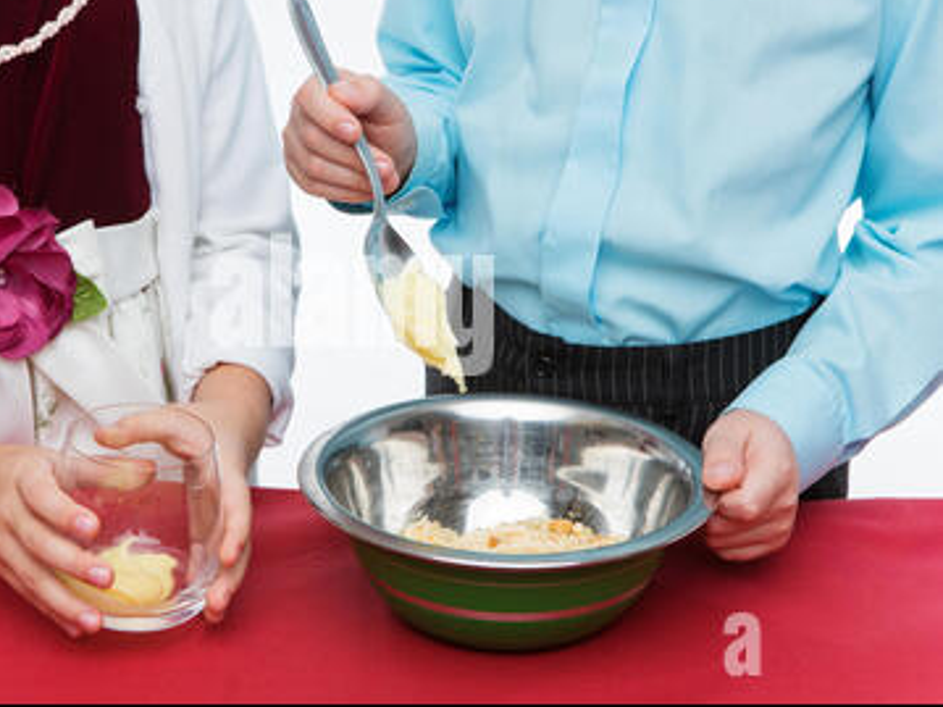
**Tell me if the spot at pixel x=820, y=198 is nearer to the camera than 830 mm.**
no

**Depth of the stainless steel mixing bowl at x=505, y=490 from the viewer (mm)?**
It's about 1053 mm away.

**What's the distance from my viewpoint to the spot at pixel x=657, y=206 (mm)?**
Maybe 1105 mm.

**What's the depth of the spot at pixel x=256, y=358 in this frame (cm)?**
114 cm.

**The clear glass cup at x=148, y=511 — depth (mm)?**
I'd say 964 mm.

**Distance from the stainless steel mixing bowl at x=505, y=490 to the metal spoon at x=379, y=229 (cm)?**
Straight line: 15 cm.

